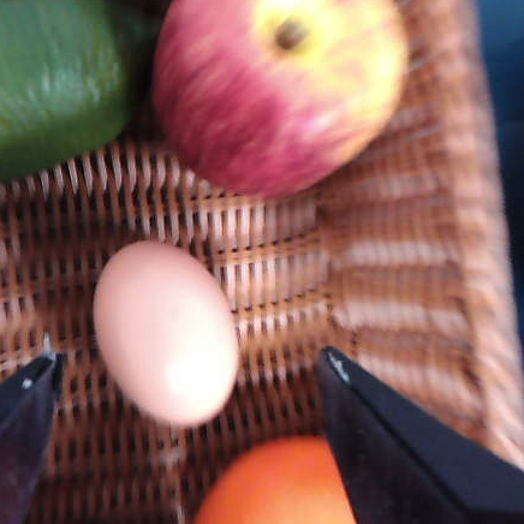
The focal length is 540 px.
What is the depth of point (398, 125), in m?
0.178
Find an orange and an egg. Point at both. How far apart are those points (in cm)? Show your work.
Orange: pixel (284, 481), depth ≈ 16.2 cm
Egg: pixel (167, 340), depth ≈ 16.3 cm
Difference in the image plane ≈ 5.4 cm
Depth difference = 16.3 − 16.2 = 0.1 cm
Straight-line distance = √(difference in the image plane² + depth difference²) = √(5.4² + 0.1²) = 5.4 cm
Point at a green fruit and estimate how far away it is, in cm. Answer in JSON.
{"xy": [25, 76], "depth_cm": 14.5}
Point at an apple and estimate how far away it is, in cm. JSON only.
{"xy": [281, 55], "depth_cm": 13.7}
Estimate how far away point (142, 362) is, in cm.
16.5
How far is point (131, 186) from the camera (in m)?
0.202
